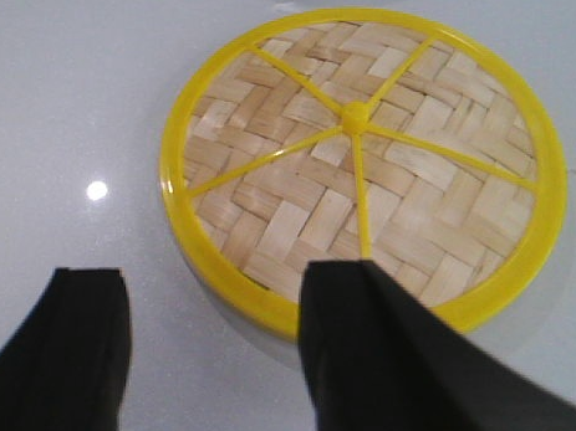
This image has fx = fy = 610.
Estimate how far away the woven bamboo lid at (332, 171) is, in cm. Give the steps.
True size ≈ 21.6 cm
Endpoints: (161, 179), (562, 162)
Apparent size = √((562 − 161)² + (179 − 162)²) = 401 px
Depth = focal length × true size / apparent size = 610 × 21.6 / 401 = 32.9 cm
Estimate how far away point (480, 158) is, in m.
0.324
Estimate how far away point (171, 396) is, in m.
0.301
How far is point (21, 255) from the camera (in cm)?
35.1
